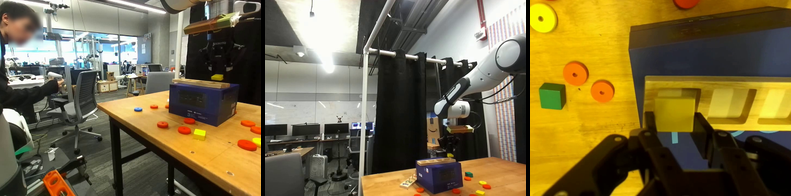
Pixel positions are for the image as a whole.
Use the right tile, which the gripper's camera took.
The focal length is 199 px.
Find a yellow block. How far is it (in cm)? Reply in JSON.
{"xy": [675, 114], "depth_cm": 15.6}
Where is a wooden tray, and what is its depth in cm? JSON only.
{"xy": [680, 79], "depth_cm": 17.7}
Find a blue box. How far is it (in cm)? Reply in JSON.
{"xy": [707, 57], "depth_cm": 17.7}
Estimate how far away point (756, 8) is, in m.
0.268
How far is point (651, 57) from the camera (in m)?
0.176
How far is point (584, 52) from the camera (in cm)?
29.4
